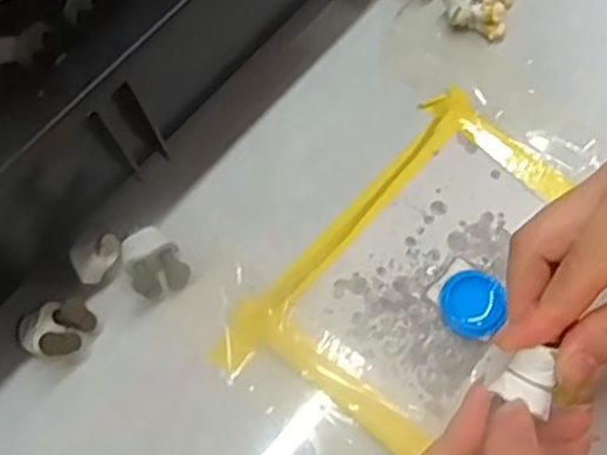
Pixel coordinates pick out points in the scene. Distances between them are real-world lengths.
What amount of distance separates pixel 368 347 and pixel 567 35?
7.58 inches

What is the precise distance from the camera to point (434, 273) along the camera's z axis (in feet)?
1.106

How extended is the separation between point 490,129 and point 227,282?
146mm

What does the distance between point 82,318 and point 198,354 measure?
5.0 cm

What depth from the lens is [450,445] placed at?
260 mm

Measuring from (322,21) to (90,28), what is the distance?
11.3 cm

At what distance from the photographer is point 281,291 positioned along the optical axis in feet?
1.121

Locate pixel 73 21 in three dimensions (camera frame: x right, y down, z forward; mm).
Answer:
(-107, -97, 371)

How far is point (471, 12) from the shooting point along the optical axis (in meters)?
0.372

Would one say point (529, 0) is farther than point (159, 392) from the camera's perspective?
Yes

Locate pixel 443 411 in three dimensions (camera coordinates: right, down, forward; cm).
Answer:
(5.9, 7.8, 31.5)

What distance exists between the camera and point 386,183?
356 mm

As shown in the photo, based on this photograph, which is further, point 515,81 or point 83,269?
point 515,81

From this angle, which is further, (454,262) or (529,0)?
(529,0)

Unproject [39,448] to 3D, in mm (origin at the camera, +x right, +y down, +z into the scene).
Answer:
(-108, 91, 325)

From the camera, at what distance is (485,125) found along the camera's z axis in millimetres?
364

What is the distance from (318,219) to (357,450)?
0.349ft

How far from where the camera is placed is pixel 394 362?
325mm

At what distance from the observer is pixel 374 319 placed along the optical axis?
33.2 cm

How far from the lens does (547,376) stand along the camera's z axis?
260 millimetres

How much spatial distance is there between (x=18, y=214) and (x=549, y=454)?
24.4cm
